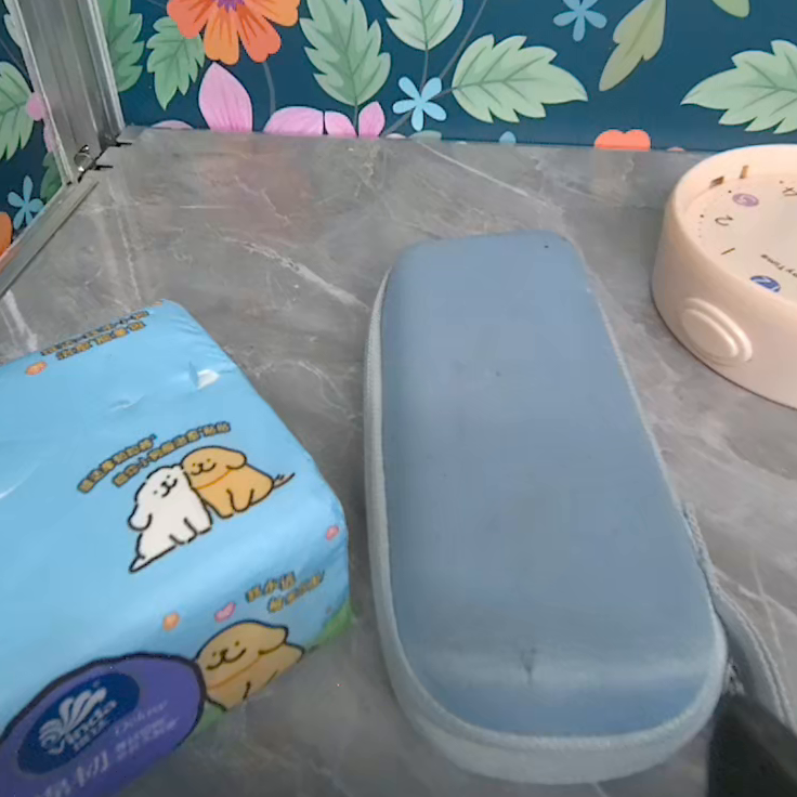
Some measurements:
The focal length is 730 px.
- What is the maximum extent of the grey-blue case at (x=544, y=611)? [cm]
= 16.3
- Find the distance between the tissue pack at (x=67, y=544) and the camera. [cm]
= 16.7
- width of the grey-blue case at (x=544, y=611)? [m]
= 0.081
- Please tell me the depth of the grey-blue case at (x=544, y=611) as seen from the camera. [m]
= 0.166
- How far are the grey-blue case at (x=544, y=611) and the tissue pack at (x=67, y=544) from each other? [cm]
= 11.0
